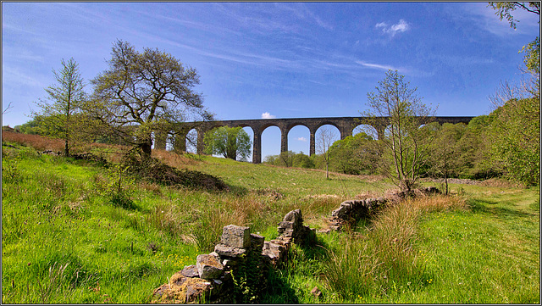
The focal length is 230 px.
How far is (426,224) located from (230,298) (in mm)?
7082

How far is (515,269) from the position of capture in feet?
13.7

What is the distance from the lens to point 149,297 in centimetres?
253

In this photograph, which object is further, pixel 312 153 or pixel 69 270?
pixel 312 153

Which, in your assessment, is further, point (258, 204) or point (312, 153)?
point (312, 153)

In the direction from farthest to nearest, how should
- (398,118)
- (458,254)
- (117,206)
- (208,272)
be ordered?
(398,118), (117,206), (458,254), (208,272)

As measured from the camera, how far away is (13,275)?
2.70 m

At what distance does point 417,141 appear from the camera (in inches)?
443

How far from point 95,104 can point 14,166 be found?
20.6ft

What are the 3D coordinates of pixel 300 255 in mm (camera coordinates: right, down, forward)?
(617, 2166, 4785)

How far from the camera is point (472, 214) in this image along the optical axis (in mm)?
8914

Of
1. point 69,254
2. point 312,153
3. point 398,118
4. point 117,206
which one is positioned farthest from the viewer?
point 312,153

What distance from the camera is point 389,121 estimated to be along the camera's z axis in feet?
37.9

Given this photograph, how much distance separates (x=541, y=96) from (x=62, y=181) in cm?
1087

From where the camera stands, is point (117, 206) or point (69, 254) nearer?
point (69, 254)

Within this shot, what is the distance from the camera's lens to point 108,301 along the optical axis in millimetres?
2545

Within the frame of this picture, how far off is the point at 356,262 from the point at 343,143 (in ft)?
131

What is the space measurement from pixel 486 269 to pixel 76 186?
10.3 metres

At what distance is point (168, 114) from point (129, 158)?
322 cm

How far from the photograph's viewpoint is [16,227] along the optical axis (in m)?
3.80

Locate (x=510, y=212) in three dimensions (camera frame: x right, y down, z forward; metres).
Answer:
(10.32, 2.56, 9.77)

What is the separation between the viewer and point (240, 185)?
1619cm

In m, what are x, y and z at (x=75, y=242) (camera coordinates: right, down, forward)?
(-3.18, 1.46, 3.69)
